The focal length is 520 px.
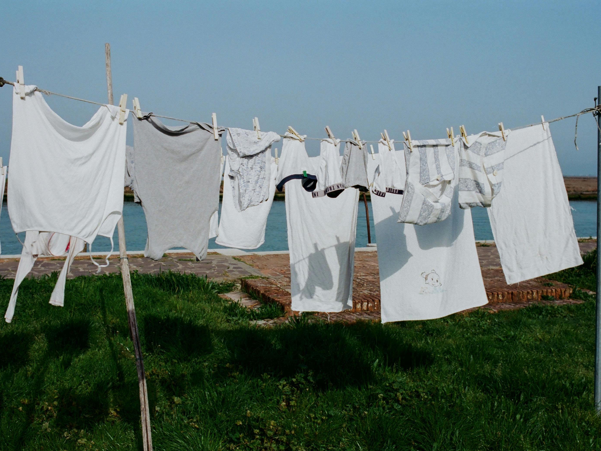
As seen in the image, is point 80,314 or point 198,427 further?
point 80,314

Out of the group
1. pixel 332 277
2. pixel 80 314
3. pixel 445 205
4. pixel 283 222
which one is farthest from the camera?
pixel 283 222

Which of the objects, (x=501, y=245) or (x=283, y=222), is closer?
(x=501, y=245)

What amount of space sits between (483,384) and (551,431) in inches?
26.1

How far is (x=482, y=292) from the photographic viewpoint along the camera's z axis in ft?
12.0

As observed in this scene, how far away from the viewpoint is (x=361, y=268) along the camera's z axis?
28.1ft

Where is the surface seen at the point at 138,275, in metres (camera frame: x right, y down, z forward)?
(-2.11, 0.66, 6.87)

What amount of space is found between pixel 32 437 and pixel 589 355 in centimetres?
445

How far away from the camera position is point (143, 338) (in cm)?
476

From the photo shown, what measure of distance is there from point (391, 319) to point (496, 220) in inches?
39.2

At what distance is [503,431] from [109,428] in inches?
102

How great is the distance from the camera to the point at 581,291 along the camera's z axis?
22.5 ft

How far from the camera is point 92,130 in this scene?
259cm

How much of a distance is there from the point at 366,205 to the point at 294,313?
2.89 m

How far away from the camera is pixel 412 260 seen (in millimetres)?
3648

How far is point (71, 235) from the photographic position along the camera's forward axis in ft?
8.56

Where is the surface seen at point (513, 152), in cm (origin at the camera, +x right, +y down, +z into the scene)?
(145, -49, 353)

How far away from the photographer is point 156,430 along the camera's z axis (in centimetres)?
345

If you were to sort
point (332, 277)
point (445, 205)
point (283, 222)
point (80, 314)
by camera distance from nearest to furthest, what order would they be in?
point (445, 205) → point (332, 277) → point (80, 314) → point (283, 222)

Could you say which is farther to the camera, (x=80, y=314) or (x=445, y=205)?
(x=80, y=314)

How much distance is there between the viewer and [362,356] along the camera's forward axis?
4.24 m

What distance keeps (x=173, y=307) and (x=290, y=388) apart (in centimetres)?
215

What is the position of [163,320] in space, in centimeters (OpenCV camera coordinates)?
(-130, 90, 500)
